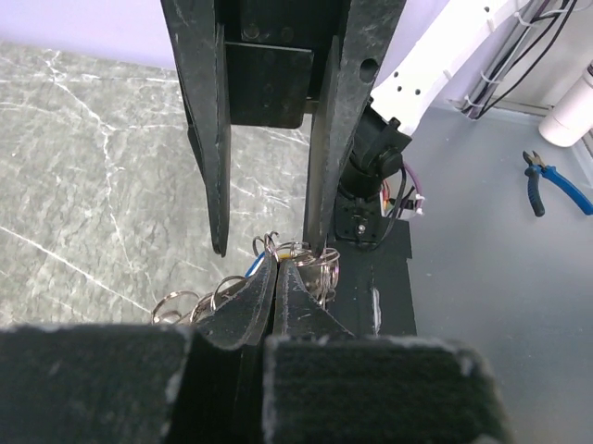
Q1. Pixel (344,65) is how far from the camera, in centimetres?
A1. 13.5 centimetres

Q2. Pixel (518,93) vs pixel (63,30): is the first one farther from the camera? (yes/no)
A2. yes

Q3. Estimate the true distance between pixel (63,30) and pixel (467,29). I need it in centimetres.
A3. 71.7 centimetres

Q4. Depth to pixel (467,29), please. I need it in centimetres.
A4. 39.0 centimetres

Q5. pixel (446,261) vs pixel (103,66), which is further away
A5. pixel (103,66)

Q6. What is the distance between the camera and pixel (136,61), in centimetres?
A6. 72.3 centimetres

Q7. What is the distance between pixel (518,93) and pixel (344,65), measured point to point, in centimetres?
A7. 85.5 centimetres

